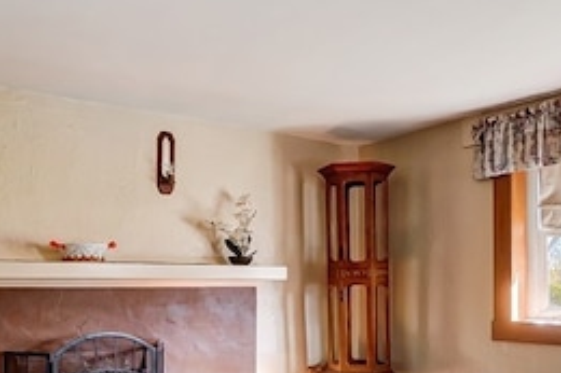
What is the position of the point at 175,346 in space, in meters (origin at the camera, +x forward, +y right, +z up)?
(4.00, -0.75, -1.14)

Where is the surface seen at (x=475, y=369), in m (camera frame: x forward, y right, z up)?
(4.34, 1.44, -1.38)

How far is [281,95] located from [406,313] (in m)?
2.16

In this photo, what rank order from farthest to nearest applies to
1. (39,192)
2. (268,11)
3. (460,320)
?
(460,320) → (39,192) → (268,11)

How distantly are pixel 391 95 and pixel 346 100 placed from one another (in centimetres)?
30

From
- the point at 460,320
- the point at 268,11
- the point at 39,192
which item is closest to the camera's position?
the point at 268,11

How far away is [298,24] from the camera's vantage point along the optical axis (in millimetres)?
2986

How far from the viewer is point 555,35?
318 centimetres

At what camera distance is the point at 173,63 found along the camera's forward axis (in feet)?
11.3

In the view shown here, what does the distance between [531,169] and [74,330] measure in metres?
3.29

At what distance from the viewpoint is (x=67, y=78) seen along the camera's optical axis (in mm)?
3652

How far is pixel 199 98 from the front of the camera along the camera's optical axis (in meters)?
4.07

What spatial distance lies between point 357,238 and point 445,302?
0.87m

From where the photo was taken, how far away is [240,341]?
430 cm

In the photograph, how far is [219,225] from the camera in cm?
455

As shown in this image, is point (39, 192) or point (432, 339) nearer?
point (39, 192)

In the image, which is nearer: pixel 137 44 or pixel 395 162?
pixel 137 44

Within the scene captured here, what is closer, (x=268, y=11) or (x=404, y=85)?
(x=268, y=11)

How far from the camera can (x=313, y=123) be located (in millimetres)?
4782

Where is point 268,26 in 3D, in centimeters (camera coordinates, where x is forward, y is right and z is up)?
(300, -7, 74)

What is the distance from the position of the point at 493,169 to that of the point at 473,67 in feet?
3.32

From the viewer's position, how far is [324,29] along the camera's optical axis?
3.04 m

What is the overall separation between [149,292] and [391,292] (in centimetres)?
212
